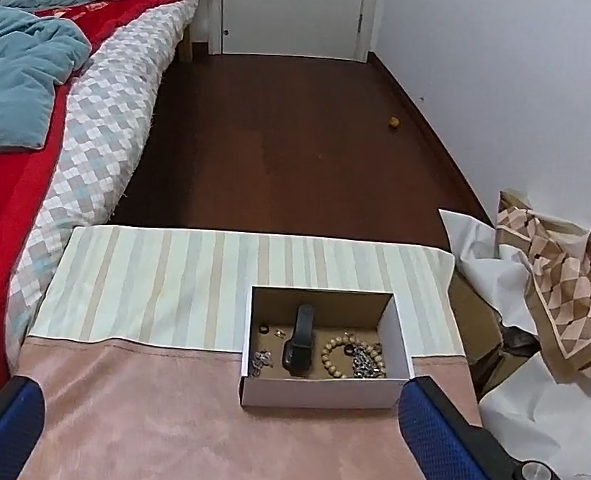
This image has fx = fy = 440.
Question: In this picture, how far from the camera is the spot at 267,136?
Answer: 1.68 m

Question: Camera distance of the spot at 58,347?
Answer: 0.46 m

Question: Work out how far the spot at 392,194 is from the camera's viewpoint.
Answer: 1.50 m

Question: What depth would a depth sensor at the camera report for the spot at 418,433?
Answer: 0.11 m

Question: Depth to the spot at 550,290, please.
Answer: 0.90 m

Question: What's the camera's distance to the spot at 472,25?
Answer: 1.34 m

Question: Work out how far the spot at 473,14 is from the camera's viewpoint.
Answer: 1.31 m

